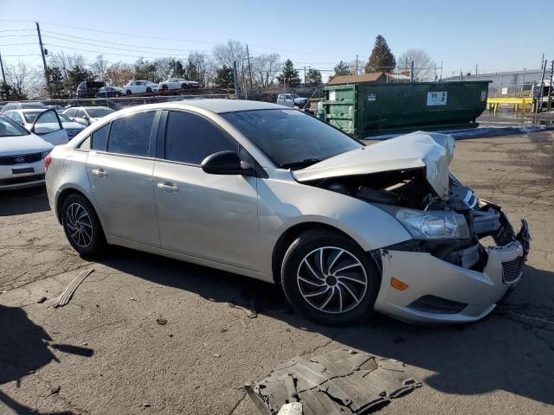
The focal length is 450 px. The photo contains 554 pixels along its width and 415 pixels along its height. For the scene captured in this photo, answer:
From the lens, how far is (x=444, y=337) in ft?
10.5

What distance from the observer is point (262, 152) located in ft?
12.0

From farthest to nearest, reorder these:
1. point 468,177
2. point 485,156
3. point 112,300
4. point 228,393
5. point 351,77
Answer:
point 351,77
point 485,156
point 468,177
point 112,300
point 228,393

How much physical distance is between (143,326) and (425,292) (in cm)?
213

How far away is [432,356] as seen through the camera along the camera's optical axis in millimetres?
2975

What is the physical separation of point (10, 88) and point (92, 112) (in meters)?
38.4

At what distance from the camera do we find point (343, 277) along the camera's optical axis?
323cm

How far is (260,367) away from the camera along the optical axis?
2.95 m

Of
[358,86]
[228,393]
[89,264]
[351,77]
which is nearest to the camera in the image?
[228,393]

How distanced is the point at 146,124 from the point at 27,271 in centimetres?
206

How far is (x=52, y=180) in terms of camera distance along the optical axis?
5180mm

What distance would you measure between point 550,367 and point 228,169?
2540 millimetres

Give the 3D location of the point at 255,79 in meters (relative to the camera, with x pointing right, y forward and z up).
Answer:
(-3.17, 67.88, 19.10)

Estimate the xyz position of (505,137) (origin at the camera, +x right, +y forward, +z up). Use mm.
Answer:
(7953, 15758, 2450)

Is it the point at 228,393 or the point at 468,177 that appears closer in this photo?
the point at 228,393

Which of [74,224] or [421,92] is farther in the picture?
[421,92]

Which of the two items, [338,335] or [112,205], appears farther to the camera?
[112,205]

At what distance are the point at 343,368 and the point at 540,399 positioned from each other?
3.63 ft

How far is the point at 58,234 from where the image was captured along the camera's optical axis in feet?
20.0

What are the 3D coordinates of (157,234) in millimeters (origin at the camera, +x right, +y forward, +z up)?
(-1103, 4203, -253)

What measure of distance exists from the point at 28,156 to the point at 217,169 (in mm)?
6753

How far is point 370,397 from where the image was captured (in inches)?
101

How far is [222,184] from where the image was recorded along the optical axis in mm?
3705
